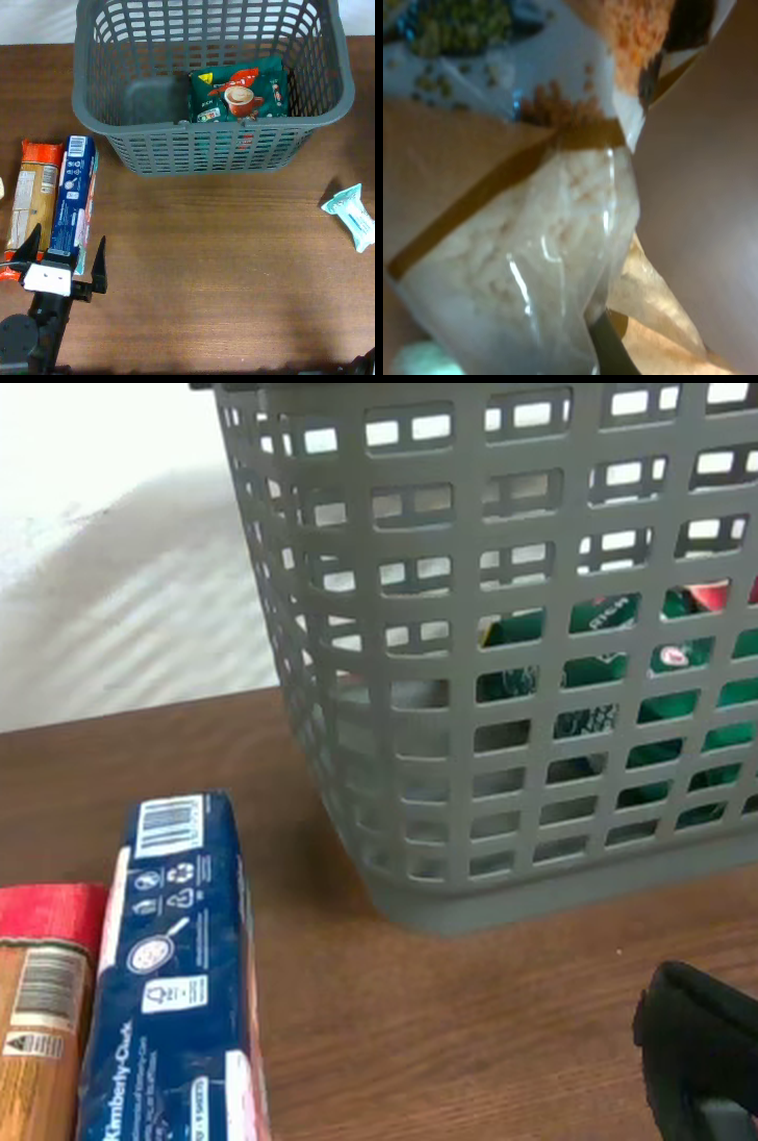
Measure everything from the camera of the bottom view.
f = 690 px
How far to go forward till I'm level with the blue packet @ column 167, row 973?
=> 11.2 cm
Left/right offset of the blue packet @ column 167, row 973 with respect to the end effector?
=> 4.9 cm to the left
